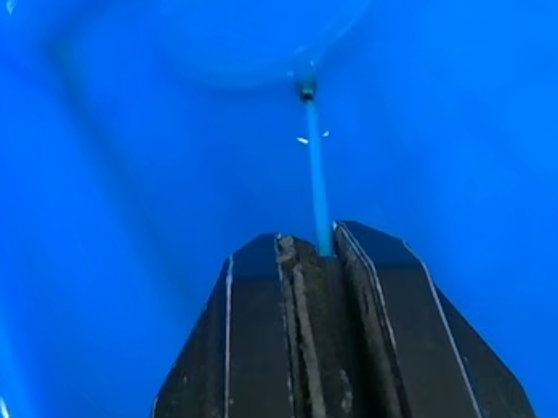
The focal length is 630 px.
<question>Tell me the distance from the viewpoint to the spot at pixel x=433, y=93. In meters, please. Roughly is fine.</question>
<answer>0.15 metres</answer>
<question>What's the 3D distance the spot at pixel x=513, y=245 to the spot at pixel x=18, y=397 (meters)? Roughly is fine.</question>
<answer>0.10 metres</answer>
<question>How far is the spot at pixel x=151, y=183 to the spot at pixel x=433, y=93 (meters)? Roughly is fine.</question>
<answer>0.08 metres</answer>
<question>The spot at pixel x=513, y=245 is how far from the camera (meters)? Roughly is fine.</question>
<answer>0.14 metres</answer>
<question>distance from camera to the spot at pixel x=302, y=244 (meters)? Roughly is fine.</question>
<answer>0.08 metres</answer>
